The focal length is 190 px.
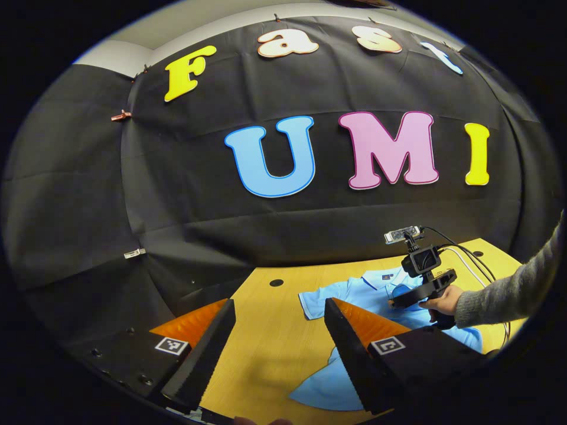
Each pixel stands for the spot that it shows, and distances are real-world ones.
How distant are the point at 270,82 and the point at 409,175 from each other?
1.997ft

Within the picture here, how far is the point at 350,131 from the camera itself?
1.755 feet

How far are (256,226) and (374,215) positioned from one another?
0.431 metres

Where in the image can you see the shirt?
(339, 294)

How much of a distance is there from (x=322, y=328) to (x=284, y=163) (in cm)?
56.6

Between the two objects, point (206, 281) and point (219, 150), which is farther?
point (206, 281)

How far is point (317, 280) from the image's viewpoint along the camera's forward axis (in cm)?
64.9

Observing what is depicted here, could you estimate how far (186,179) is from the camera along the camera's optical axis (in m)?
0.665

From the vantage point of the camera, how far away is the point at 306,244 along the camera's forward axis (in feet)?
2.327

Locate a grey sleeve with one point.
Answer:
[499,293]

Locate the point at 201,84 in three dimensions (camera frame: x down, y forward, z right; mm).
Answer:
(-586, 536, -325)

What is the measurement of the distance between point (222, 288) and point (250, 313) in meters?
0.333

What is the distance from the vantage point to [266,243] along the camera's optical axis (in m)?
0.724

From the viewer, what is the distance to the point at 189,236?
0.726m

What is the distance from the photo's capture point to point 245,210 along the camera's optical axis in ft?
2.207

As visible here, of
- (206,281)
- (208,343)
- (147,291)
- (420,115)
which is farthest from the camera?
(206,281)

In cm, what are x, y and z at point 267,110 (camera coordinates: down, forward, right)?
(-39.2, 55.2, -5.3)

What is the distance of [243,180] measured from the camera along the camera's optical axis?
2.081 feet

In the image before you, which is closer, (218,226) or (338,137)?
(338,137)
